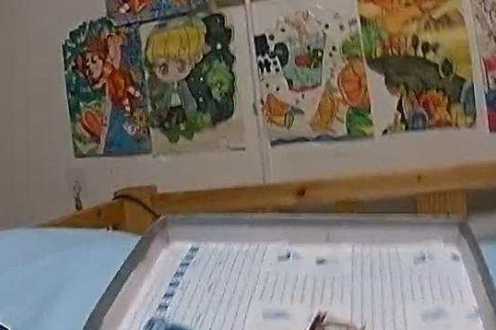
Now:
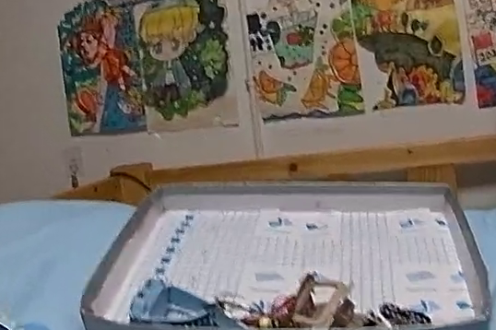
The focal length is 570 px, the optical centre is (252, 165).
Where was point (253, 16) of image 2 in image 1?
[260, 37]
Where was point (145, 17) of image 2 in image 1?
[151, 37]
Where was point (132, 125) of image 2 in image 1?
[136, 147]
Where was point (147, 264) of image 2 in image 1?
[149, 299]
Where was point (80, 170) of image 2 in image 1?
[84, 193]
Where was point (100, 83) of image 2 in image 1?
[104, 104]
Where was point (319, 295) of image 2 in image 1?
out of view
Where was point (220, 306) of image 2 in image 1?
out of view
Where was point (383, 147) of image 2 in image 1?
[392, 172]
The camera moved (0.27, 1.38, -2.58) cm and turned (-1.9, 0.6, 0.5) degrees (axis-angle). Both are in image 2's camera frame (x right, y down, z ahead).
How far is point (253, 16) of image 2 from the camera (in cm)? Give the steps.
In image 1: (260, 37)
Lens distortion: small
Without the rotation = (260, 37) rotated by (1.9, -0.6, -0.5) degrees = (253, 17)
Disparity in y = 17 - 16 = 1 px, too small to triangulate
Estimated depth: about 141.7 cm
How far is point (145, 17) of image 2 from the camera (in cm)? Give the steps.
In image 1: (151, 37)
Lens distortion: too large to triangulate
Estimated depth: about 148.5 cm
